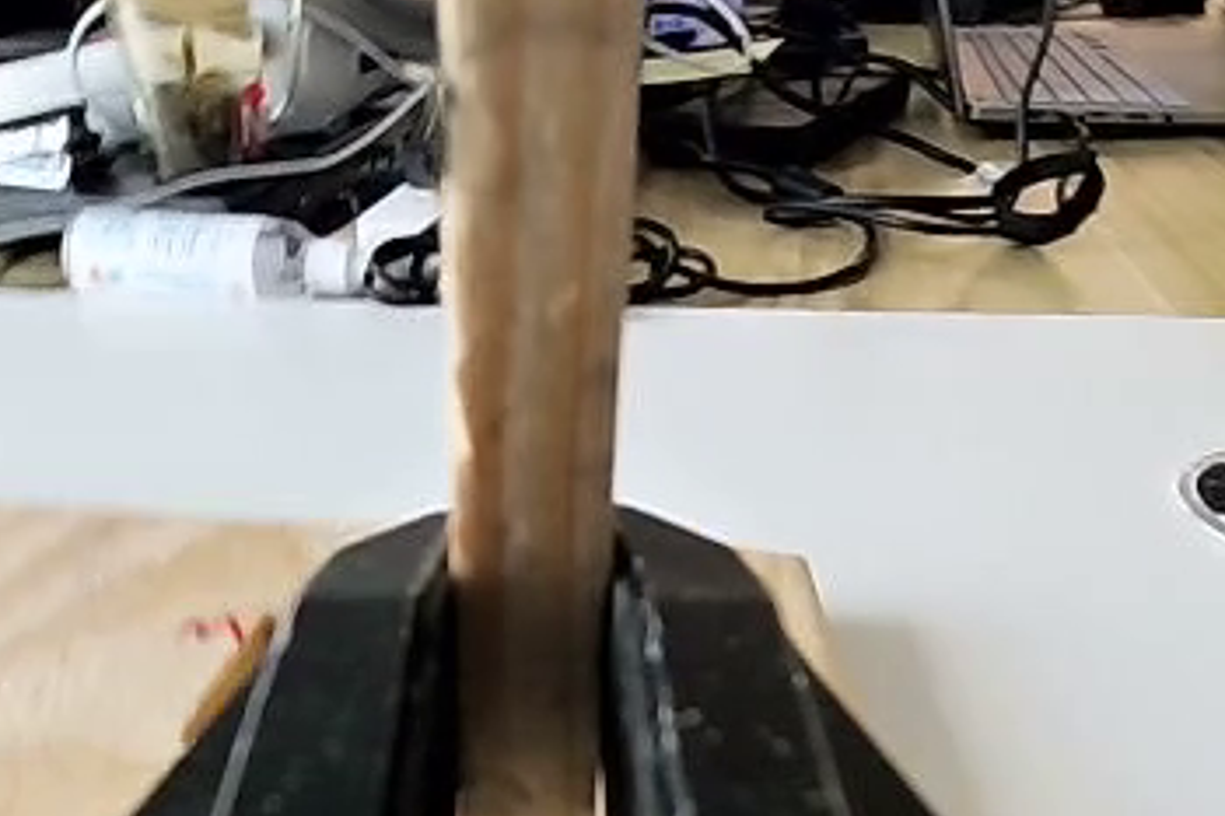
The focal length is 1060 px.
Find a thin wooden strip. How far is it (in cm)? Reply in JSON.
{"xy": [544, 197], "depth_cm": 7.4}
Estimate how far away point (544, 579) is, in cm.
8.2
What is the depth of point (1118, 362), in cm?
33.8
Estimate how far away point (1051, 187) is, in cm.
50.7
